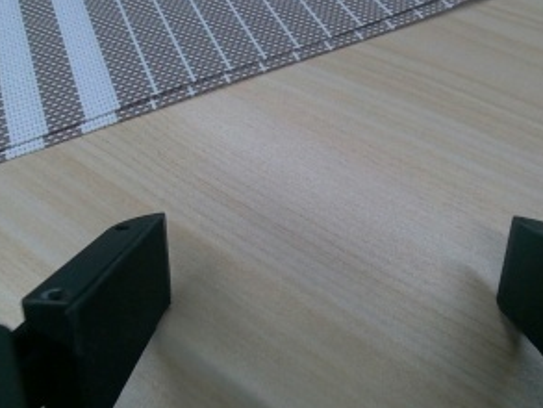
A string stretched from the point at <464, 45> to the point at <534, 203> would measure 66 mm.
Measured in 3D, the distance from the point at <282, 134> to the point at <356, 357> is 68 mm.
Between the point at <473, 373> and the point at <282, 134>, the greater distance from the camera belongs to the point at <282, 134>.
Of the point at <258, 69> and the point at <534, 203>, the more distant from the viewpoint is the point at <258, 69>.
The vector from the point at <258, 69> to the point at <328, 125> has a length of 34 mm.
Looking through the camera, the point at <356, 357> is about 95 mm away.
